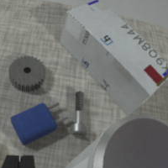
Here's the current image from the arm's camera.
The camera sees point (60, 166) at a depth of 22 cm.
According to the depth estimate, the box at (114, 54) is 23 cm from the camera.
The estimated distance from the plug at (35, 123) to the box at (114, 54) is 11 cm.
